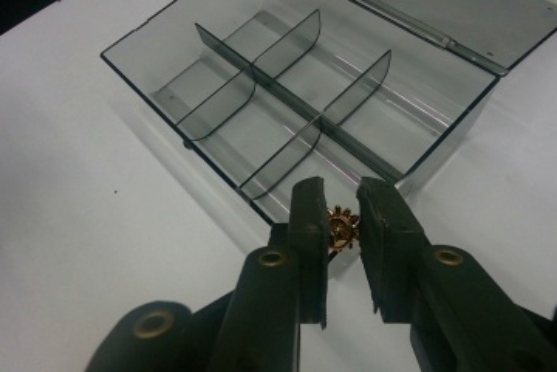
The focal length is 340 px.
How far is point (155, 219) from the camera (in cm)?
19.7
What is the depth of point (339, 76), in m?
0.220
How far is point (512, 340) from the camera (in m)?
0.049
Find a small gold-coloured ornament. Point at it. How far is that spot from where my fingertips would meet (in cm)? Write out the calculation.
Where the fingertips would meet: pixel (338, 205), depth ≈ 11.2 cm
Small gold-coloured ornament: pixel (342, 220), depth ≈ 10.4 cm
Forward = object depth - fingertip depth = 10.4 - 11.2 = -0.8 cm
Right of the fingertips ≈ 0.1 cm
Down from the fingertips ≈ 0.4 cm
Total distance = √(forward² + right² + down²) = √((-0.8)² + 0.1² + 0.4²) = 0.9 cm
